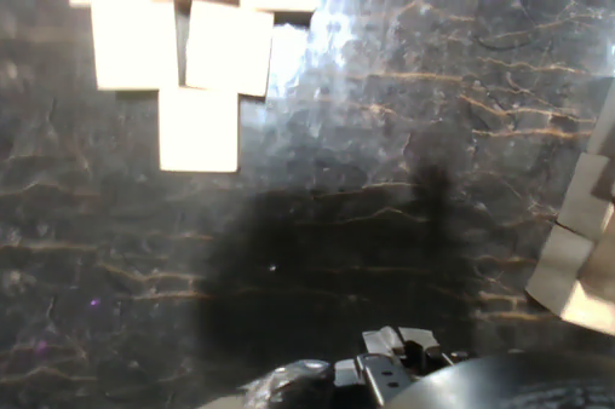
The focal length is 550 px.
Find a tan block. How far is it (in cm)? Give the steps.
Pixel: (133, 23)
Endpoints: (95, 45), (176, 45)
Span in the image = 176 − 95 = 81 px
Real span ≈ 4.9 cm
Distance = focal length × real span / span in the image = 550 × 4.9 / 81 = 33.3 cm
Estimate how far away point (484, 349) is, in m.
0.448
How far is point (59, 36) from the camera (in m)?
0.379
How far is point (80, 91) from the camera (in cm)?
38.8
